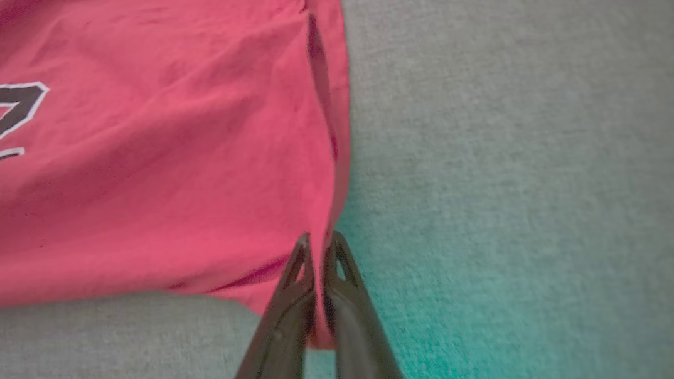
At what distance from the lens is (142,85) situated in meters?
0.139

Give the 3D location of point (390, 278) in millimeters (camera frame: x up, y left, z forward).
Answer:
(-31, -18, 105)

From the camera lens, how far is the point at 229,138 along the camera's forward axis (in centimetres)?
12.9

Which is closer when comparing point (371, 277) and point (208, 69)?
point (371, 277)

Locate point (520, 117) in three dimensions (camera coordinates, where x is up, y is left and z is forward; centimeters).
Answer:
(2.6, -6.7, 11.8)

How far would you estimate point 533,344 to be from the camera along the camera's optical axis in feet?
0.307

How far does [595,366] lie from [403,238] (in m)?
0.067

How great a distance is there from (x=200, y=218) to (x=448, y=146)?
10.1cm

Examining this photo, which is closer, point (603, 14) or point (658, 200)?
point (658, 200)

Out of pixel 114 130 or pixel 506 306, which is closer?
pixel 506 306

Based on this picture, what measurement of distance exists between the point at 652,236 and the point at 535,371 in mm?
57

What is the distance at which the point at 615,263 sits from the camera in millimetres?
98

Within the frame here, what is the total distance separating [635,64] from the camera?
12.0cm

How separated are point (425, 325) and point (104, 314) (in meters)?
0.123

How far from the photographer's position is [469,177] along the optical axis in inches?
4.44

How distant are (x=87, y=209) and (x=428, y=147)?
0.476ft

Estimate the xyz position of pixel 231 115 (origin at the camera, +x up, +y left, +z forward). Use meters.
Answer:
(0.031, 0.044, 0.129)

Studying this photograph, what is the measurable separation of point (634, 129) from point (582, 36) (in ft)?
0.141

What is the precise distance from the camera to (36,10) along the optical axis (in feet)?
0.536

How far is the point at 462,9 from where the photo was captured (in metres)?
0.141

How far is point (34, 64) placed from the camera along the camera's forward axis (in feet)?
0.504
